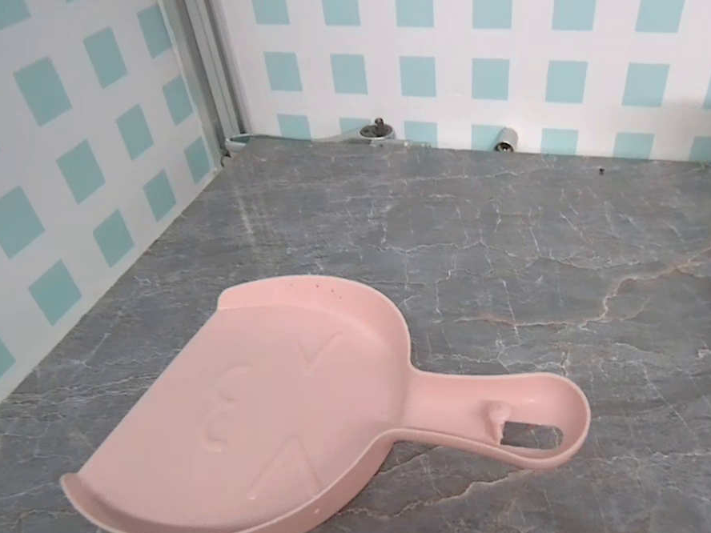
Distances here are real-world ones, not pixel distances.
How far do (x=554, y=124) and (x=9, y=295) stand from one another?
1.312 ft

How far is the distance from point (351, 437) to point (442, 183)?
22.0 centimetres

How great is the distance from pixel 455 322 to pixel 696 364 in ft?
0.394

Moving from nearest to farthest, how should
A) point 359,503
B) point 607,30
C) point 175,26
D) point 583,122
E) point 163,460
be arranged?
point 359,503 → point 163,460 → point 607,30 → point 583,122 → point 175,26

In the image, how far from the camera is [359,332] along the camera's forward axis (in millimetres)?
277

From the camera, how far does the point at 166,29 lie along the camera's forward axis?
0.471 metres

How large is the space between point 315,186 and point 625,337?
0.245 metres

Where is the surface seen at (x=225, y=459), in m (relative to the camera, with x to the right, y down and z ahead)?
(-0.054, 0.078, 0.232)

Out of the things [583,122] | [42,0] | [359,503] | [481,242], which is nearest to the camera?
[359,503]

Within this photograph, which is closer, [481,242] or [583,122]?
[481,242]

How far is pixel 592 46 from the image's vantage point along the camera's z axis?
403 millimetres

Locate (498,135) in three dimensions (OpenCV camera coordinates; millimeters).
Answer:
(125, -103, 461)

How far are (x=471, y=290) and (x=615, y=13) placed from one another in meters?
0.238

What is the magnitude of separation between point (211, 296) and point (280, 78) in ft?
0.797

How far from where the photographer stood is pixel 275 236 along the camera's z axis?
0.370 meters

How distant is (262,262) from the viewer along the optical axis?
1.143 ft

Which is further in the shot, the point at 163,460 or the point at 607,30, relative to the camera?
the point at 607,30

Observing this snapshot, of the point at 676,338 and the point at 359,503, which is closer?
the point at 359,503

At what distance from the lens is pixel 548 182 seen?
382 mm

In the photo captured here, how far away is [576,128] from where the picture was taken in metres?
0.437

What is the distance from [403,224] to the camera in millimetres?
363

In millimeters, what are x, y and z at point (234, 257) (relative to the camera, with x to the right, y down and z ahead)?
(-73, -4, 357)

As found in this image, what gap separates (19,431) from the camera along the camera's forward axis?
268 millimetres
